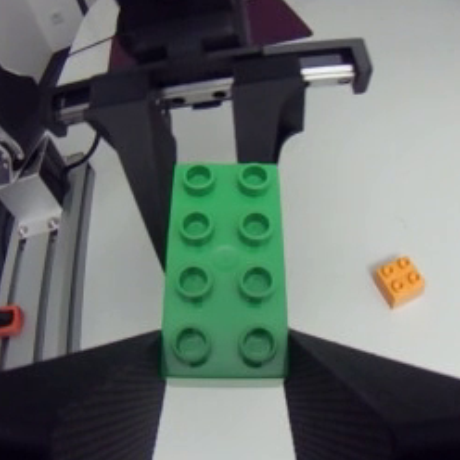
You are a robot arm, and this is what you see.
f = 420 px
The dark green brick located at [227, 269] is approximately 3 centimetres in width.
Checking the orange brick located at [399, 281] against the dark green brick located at [227, 269], the one with less depth is the dark green brick.
